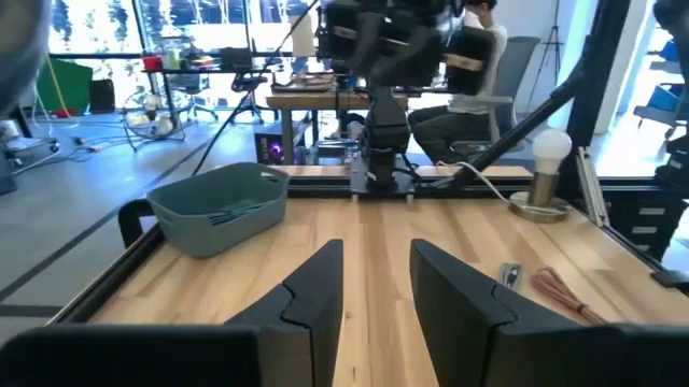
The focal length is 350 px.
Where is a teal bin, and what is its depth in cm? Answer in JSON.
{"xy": [201, 221], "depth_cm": 47.9}
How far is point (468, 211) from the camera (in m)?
0.65
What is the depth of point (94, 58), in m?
4.10
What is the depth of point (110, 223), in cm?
233.7
